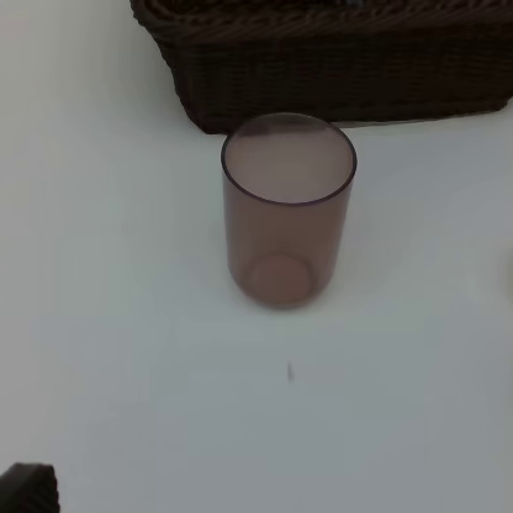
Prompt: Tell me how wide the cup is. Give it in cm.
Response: ~6.1 centimeters

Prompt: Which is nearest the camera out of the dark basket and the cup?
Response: the cup

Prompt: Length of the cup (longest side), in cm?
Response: ~10.6 centimeters

